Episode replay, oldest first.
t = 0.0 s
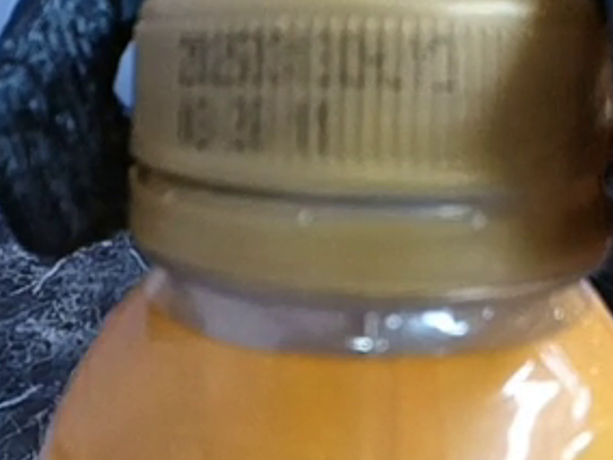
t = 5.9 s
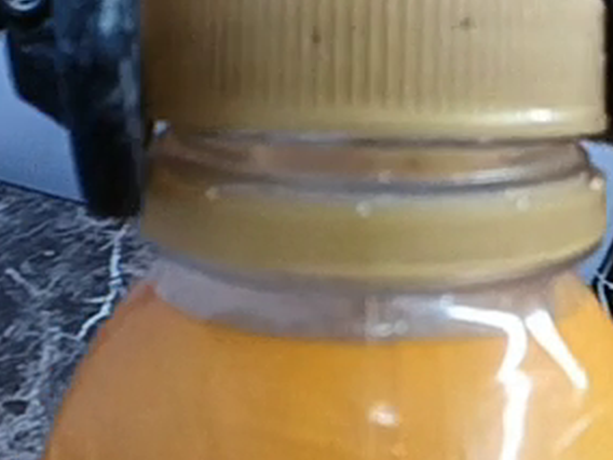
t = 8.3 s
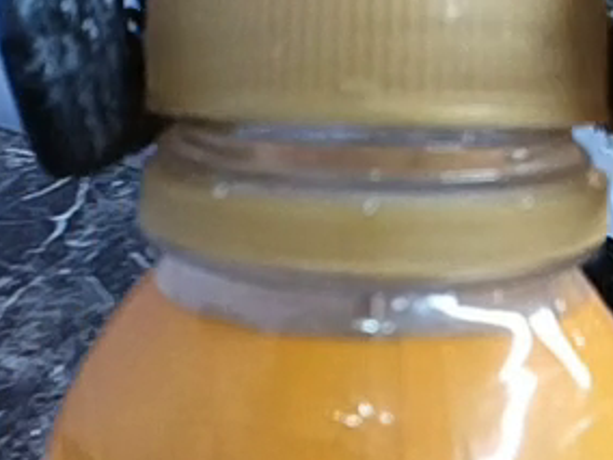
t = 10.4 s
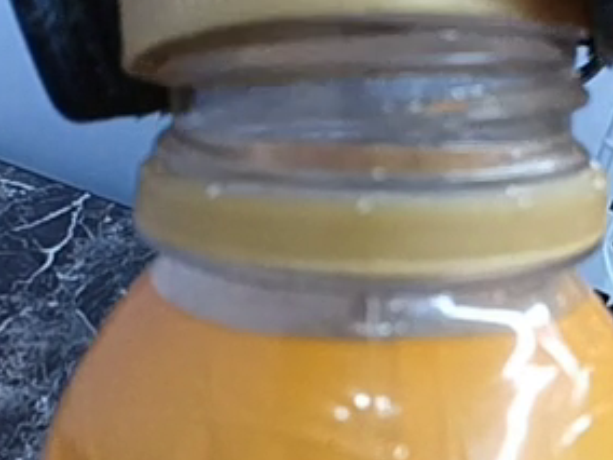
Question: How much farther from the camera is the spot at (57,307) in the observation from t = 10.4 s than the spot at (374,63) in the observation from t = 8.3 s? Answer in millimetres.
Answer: 510 mm

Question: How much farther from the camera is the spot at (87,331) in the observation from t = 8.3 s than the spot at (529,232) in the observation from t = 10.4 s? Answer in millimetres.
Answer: 462 mm

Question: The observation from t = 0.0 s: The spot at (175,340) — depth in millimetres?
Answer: 59 mm

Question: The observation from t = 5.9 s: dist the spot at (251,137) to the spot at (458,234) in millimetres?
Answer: 16 mm

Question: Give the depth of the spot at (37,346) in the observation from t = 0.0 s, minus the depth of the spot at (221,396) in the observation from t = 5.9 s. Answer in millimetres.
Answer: 412 mm

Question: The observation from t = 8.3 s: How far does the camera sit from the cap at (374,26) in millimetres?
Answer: 54 mm

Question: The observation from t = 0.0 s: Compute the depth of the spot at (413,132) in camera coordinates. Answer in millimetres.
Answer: 49 mm

